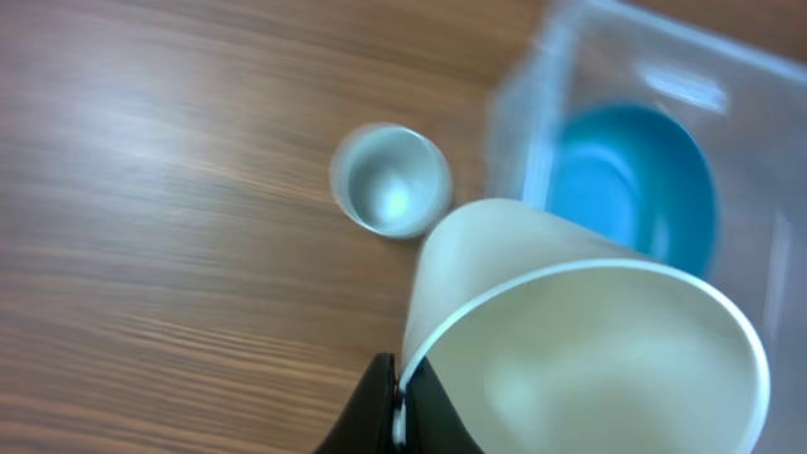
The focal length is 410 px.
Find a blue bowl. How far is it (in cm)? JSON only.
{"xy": [632, 187], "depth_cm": 39.0}
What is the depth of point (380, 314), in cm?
36.6
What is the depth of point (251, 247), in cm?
34.4
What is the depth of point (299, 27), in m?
0.357
